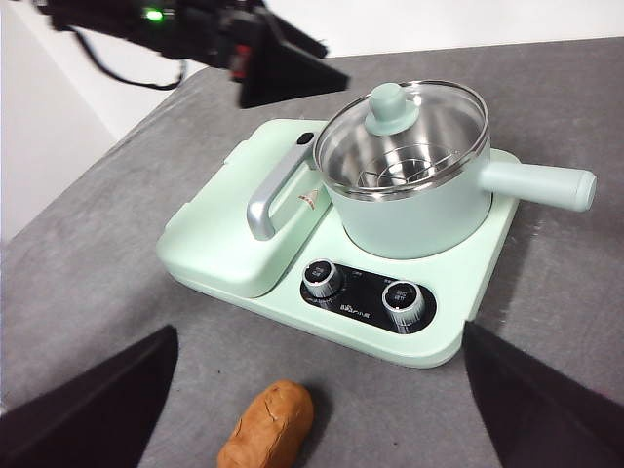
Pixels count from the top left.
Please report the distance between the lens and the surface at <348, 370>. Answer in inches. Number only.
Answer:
16.5
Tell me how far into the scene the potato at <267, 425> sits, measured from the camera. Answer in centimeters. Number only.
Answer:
35.5
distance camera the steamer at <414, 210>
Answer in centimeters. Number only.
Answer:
36.4
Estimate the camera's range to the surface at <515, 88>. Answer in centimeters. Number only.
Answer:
62.0
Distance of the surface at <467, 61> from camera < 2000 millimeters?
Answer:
yes
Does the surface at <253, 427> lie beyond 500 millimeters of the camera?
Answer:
no
